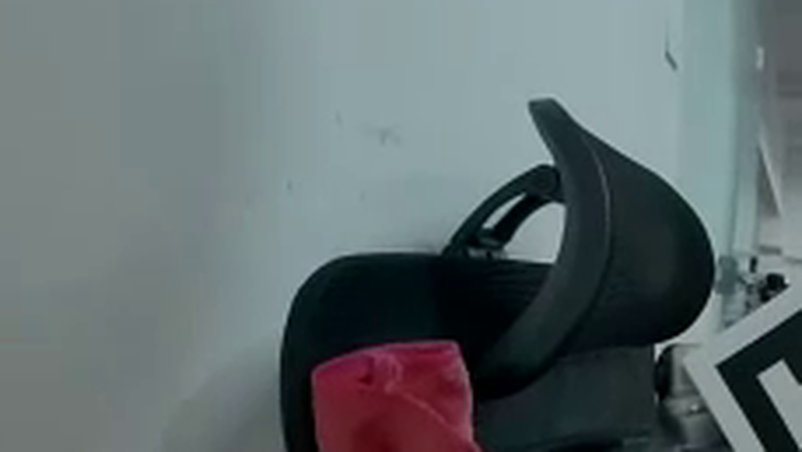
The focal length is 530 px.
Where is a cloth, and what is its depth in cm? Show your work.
Pixel: (393, 415)
Opposite edges: (317, 423), (470, 410)
Span in pixels = √((470 − 317)² + (423 − 410)²) = 154 px
Real span ≈ 6.0 cm
Distance from the camera = focal length × real span / span in pixels = 530 × 6.0 / 154 = 20.6 cm
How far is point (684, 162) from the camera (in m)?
1.020
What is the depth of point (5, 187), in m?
0.201
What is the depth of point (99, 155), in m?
0.233
